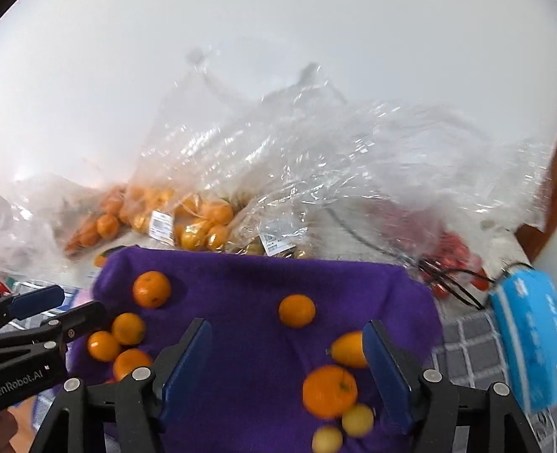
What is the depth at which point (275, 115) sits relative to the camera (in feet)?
0.909

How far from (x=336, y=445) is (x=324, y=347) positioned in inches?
3.70

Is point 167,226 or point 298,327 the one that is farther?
point 167,226

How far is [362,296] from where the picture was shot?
0.243 metres

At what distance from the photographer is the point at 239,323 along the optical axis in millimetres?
245

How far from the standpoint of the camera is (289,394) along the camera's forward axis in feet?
0.623

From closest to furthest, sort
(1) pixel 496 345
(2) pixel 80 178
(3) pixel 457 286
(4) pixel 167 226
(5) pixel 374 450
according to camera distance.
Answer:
(5) pixel 374 450 < (1) pixel 496 345 < (3) pixel 457 286 < (4) pixel 167 226 < (2) pixel 80 178

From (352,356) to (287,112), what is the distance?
26.0 centimetres

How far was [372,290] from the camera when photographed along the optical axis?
0.242 metres

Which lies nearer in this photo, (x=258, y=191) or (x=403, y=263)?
(x=403, y=263)

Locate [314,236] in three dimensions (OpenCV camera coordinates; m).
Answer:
(0.039, 0.010, 0.275)

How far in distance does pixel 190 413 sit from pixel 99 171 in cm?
43.4

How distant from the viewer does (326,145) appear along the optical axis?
0.221m

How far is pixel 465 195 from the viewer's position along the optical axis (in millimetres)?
283

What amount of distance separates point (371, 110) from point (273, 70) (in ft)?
0.541

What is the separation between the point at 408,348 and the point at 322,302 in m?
0.099

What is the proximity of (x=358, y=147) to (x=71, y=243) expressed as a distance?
420mm

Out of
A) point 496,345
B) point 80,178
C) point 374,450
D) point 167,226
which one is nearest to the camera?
point 374,450

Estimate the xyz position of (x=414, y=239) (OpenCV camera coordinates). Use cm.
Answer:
(14.5, 1.1, 24.9)

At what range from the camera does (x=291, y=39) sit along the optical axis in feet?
0.821

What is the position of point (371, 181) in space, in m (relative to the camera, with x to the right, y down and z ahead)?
(0.079, -0.040, 0.212)

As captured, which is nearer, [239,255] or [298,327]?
[298,327]

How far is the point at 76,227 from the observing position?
0.283 m
